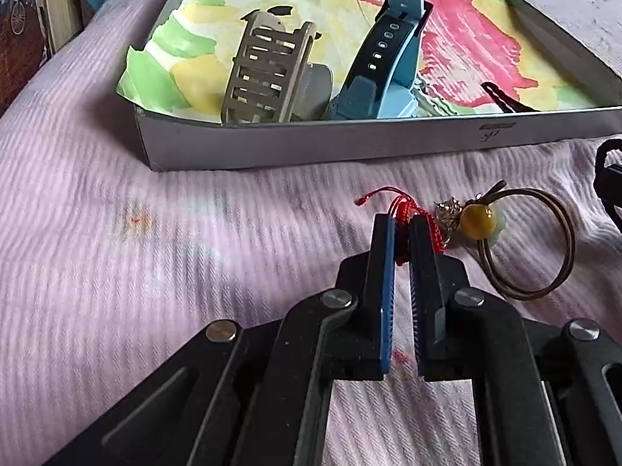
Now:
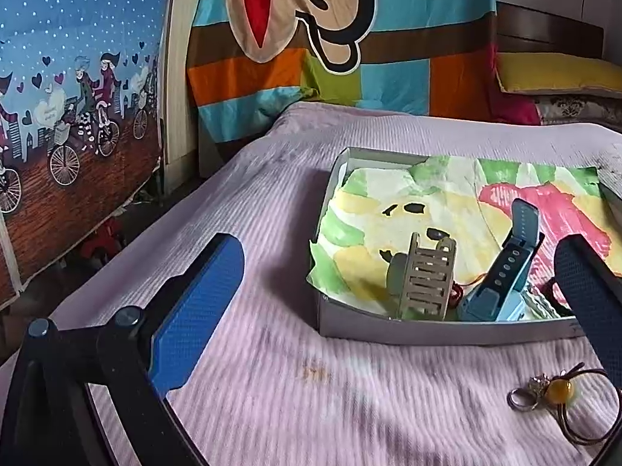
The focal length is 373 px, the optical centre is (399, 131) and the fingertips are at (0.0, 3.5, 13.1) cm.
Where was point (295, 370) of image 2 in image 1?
[113, 224]
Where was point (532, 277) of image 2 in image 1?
[425, 76]
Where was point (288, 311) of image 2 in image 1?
[111, 146]
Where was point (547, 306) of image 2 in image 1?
[447, 108]
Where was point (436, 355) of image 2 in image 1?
[304, 180]
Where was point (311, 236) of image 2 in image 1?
[137, 45]
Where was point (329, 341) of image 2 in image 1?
[162, 176]
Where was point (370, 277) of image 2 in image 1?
[218, 89]
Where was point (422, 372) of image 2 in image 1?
[285, 205]
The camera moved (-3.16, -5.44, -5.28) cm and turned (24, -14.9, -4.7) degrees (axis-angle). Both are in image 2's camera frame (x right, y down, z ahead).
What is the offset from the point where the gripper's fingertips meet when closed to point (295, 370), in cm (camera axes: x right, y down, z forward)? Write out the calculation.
In image 1: (113, 224)
Lens distortion: too large to triangulate
Depth by eye: about 16.9 cm
Right of the camera: about -5.7 cm
Down from the camera: about 13.2 cm
From the fingertips = (right, down, depth) - fingertips = (-5.7, 13.2, 16.9) - (0.0, 3.5, 13.1) = (-5.7, 9.7, 3.8) cm
Would closing now pinch that exact spot? no
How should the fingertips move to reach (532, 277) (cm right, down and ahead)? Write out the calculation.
In image 1: (425, 76)
Lens distortion: too large to triangulate
Depth by eye: about 29.8 cm
Right of the camera: about 11.8 cm
Down from the camera: about 13.0 cm
From the fingertips = (right, down, depth) - fingertips = (11.8, 13.0, 29.8) - (0.0, 3.5, 13.1) = (11.8, 9.5, 16.7) cm
Would closing now pinch that exact spot? no
